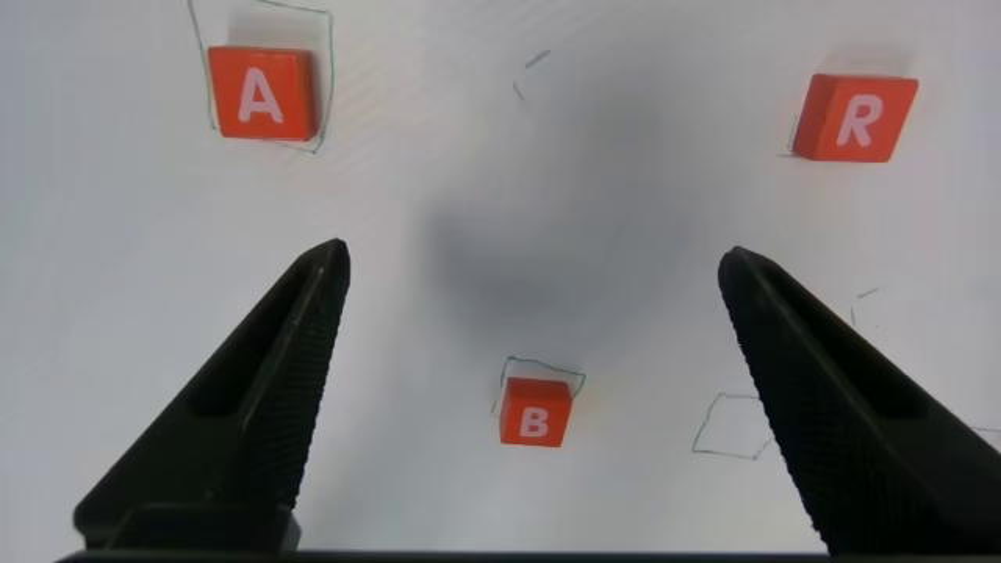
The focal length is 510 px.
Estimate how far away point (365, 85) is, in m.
0.184
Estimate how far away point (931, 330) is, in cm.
23.8
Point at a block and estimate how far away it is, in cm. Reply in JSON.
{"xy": [856, 107], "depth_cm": 17.6}
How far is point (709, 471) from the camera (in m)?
0.275
